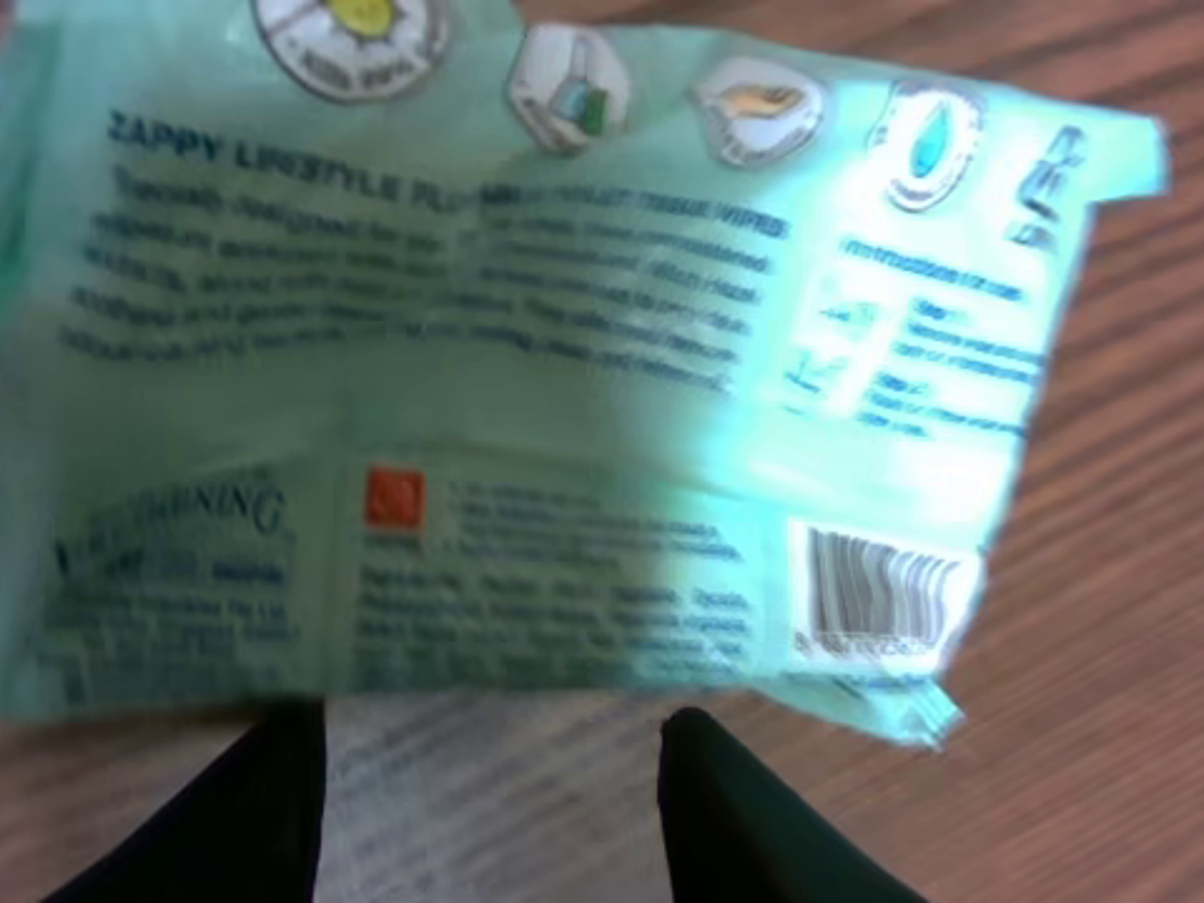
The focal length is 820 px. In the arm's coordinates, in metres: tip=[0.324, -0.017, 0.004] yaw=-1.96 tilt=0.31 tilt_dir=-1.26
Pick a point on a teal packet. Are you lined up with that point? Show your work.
Teal packet: pixel (487, 337)
Going straight down, the gripper lands at: (478, 697)
Error right in the image ≈ 0.001 m
Error up in the image ≈ 0.047 m
Image right, in the arm's axes = (cos(yaw), sin(yaw)) = (cos(-1.96), sin(-1.96)) = (-0.379, -0.925)
Image up, in the arm's axes = (-sin(yaw), cos(yaw)) = (0.925, -0.379)
Move = error right × image right + error up × image up = 0.001 × (-0.379, -0.925) + 0.047 × (0.925, -0.379) = (0.043, -0.019) m
Goal = tip + move = (0.324, -0.017) + (0.043, -0.019) = (0.367, -0.036) m
Distance to move = √(0.043² + (-0.019)²) = 0.047 m
Lined up (within 0.02 m)? 0.047 ≥ 0.02, so no
